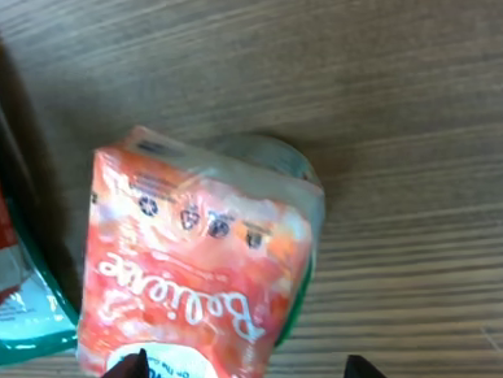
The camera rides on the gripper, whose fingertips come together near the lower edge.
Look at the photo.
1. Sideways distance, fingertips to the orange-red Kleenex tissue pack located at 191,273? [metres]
left: 0.013
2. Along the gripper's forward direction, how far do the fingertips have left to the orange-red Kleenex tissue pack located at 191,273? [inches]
0.6
